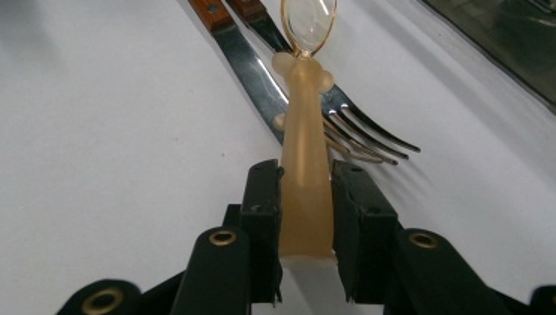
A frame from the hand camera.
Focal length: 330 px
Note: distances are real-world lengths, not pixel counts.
- point 308,234 to point 93,225 straight line: 88 mm
- more distant of point 63,144 / point 71,47: point 71,47
- 3D dist point 71,47 to point 442,170: 185 mm
- depth of point 332,44: 164 mm
